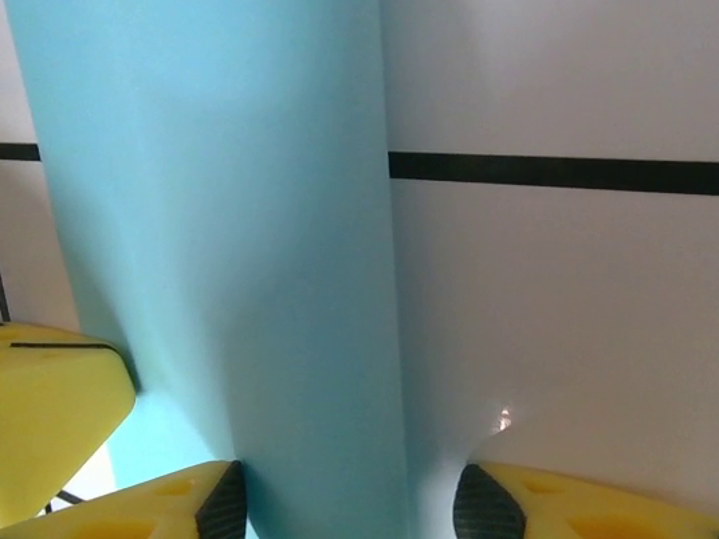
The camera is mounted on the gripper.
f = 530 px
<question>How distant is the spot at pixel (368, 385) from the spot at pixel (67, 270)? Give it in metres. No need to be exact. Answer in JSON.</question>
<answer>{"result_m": 0.08}</answer>
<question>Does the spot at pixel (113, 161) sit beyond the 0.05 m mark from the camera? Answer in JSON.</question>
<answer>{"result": true}</answer>
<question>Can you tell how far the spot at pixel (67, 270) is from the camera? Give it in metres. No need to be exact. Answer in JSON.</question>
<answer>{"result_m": 0.12}</answer>
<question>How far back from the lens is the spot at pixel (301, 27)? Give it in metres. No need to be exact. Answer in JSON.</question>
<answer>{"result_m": 0.08}</answer>
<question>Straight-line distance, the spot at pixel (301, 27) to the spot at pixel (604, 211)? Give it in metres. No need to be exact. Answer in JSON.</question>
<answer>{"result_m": 0.05}</answer>
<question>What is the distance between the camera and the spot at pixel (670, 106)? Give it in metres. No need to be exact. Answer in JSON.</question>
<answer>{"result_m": 0.06}</answer>
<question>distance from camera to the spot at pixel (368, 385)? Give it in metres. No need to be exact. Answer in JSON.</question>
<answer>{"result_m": 0.09}</answer>
